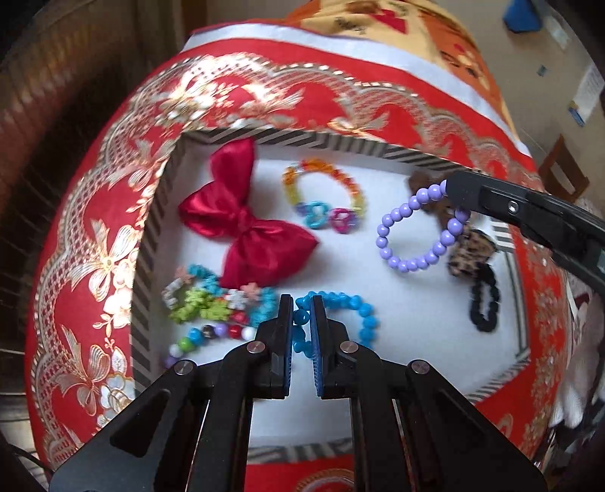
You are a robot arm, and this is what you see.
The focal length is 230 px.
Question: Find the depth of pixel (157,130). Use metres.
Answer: approximately 0.202m

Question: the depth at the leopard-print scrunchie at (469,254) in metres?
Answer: approximately 0.161m

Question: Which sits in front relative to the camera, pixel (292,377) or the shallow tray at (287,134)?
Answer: pixel (292,377)

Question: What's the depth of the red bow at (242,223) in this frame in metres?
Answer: approximately 0.151m

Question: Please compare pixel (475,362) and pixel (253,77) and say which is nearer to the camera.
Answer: pixel (475,362)

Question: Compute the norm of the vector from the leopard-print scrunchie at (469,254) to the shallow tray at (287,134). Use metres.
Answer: approximately 0.183m

